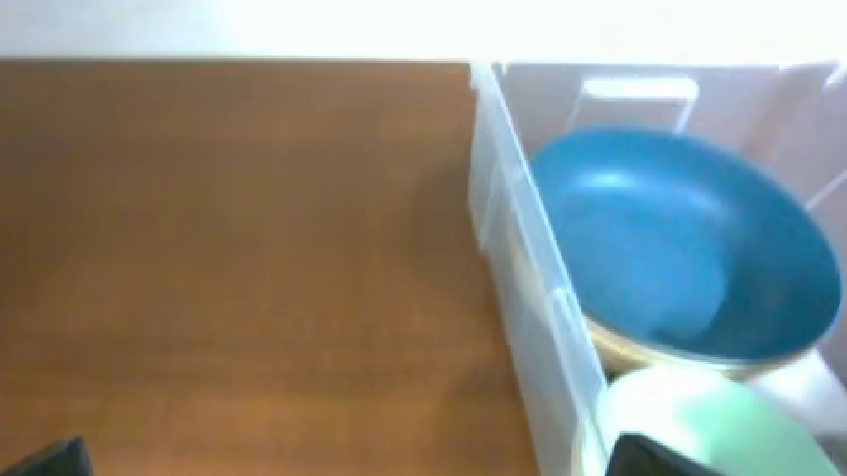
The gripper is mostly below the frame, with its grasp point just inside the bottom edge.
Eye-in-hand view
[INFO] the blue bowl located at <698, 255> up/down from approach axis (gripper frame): 3.5 in down
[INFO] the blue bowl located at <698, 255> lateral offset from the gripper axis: 10.0 in to the right
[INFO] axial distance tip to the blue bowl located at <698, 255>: 11.5 in
